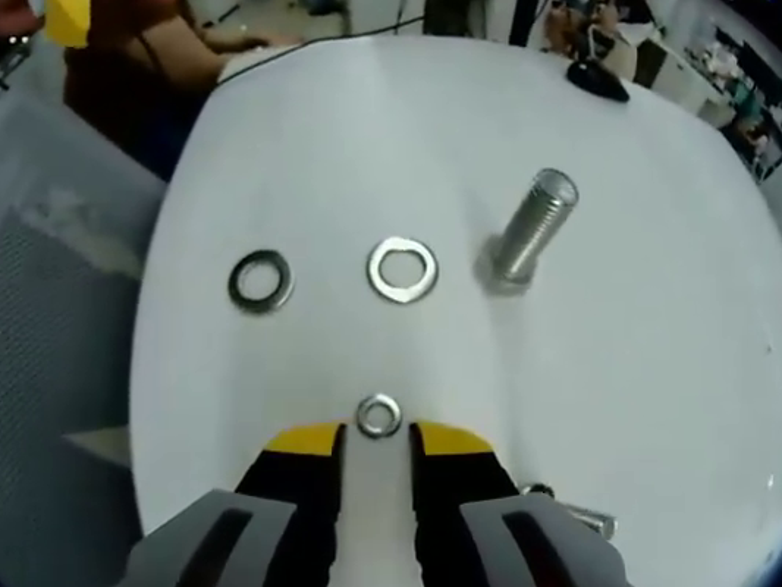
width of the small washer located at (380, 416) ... 1.9 cm.
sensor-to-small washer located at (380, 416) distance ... 12.6 cm.
